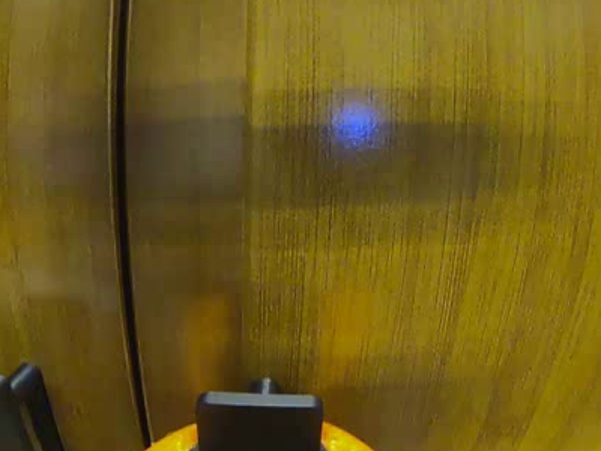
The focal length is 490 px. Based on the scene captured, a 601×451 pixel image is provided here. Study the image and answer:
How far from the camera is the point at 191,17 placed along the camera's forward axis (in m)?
0.103

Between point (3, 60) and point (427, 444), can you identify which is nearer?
point (3, 60)

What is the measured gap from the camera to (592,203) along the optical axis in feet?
0.395

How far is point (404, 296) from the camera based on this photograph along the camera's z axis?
12.7 centimetres

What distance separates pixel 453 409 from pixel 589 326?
54 mm

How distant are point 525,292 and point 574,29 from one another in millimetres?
85

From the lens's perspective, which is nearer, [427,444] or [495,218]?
[495,218]

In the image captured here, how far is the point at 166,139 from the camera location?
4.37 inches

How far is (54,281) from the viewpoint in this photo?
120mm

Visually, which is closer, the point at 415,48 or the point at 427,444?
the point at 415,48

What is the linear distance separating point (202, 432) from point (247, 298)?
4.2cm

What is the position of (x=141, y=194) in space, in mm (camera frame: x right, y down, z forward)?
(-39, -9, 114)

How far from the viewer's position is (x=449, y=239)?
12.3cm

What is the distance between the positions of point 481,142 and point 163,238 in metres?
0.085

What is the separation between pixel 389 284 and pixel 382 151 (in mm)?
40

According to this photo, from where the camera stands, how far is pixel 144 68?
0.106 m

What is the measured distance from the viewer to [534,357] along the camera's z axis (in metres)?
0.135

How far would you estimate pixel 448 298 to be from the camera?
0.128 metres

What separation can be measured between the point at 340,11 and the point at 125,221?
8.1cm

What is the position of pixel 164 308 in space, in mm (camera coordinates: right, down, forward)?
(-36, 25, 123)

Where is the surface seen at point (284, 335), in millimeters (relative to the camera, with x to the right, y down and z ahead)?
(-4, 35, 130)
